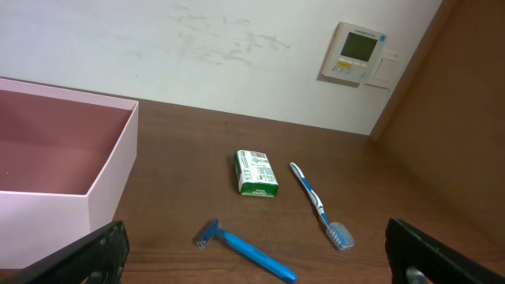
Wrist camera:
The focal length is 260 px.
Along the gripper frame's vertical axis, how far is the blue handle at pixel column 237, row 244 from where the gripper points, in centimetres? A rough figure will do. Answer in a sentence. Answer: It's 15 centimeters down in the gripper's frame.
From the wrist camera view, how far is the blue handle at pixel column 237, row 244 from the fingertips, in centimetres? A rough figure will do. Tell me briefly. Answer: roughly 21 centimeters
